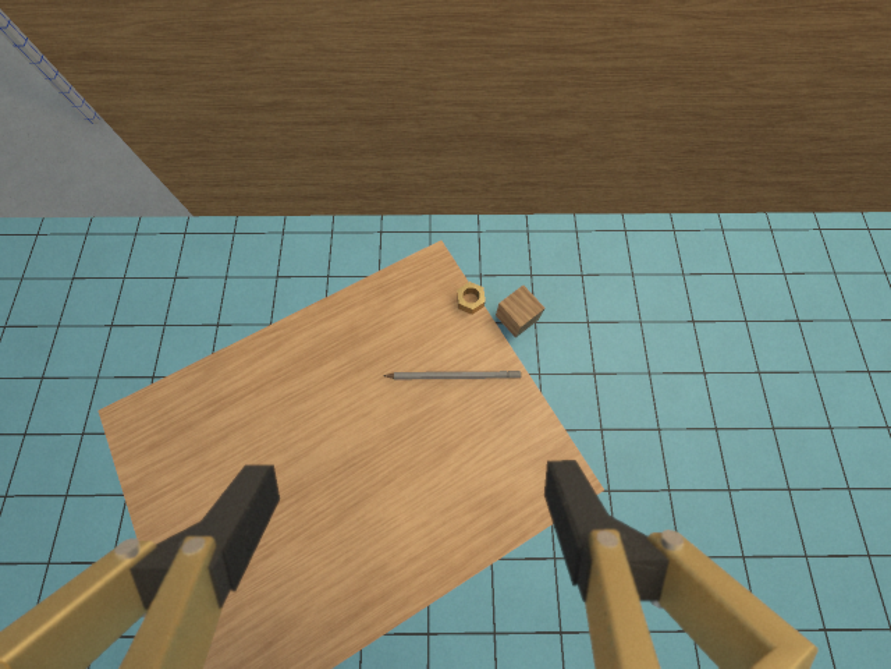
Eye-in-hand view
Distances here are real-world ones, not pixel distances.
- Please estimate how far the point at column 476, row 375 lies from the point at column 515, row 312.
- 7cm.
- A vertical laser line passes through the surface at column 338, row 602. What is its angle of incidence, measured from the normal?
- 0°.
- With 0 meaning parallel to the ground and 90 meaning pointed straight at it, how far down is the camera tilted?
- 71°.
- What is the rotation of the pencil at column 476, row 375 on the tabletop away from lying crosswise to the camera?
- 1°.
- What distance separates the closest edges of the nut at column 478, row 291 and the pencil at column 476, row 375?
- 6cm.
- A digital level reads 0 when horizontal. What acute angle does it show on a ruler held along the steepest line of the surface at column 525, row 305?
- 0°.
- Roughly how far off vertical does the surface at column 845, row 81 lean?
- 0°.
